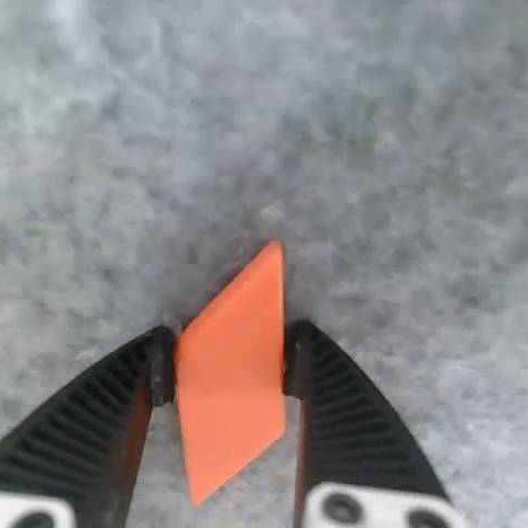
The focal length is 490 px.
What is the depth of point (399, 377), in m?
0.123
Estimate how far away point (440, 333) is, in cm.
11.7
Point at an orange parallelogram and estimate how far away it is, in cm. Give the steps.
Position in the image: (231, 347)
Edge pixels: (176, 373), (280, 373)
Apparent size = 280 − 176 = 104 px
Real size ≈ 2.5 cm
Depth = focal length × real size / apparent size = 490 × 2.5 / 104 = 11.8 cm
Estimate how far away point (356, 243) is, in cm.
10.8
